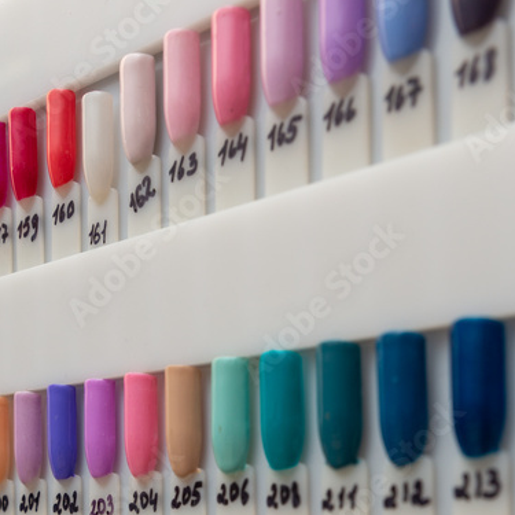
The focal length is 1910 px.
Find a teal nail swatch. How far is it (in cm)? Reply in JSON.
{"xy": [339, 403], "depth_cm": 37.0}
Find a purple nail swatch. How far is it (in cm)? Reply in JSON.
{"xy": [344, 15], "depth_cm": 36.9}
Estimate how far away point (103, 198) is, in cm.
43.5
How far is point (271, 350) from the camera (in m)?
0.386
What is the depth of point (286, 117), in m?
0.387
